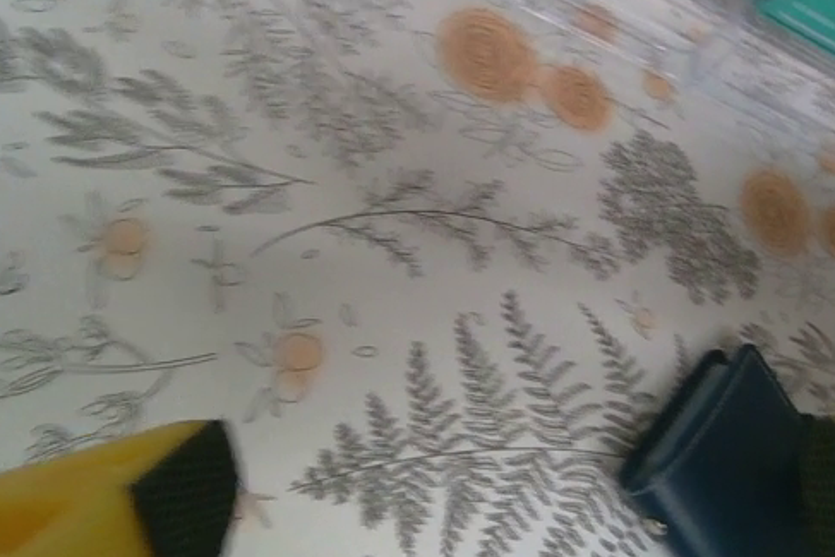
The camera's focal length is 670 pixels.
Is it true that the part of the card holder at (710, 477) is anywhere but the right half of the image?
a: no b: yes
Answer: a: no
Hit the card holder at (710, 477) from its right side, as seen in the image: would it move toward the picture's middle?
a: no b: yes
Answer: b: yes
